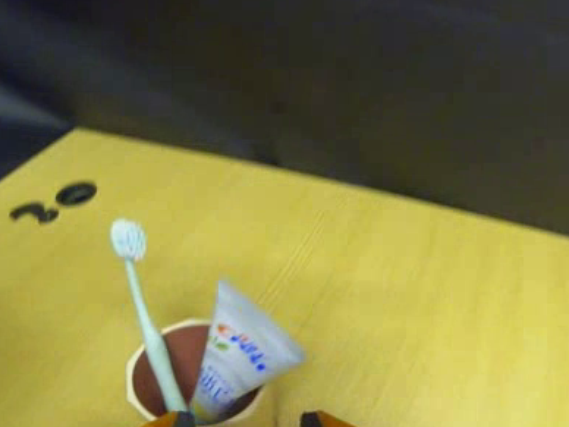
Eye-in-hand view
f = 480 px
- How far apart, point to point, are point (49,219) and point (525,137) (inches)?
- roughly 20in
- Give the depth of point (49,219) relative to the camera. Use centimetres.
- Approximately 51cm.
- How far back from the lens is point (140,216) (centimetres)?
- Looks like 49cm.
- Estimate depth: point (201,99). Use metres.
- About 0.49m.
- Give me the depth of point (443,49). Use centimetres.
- 33cm or so.
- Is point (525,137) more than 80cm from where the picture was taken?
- No.
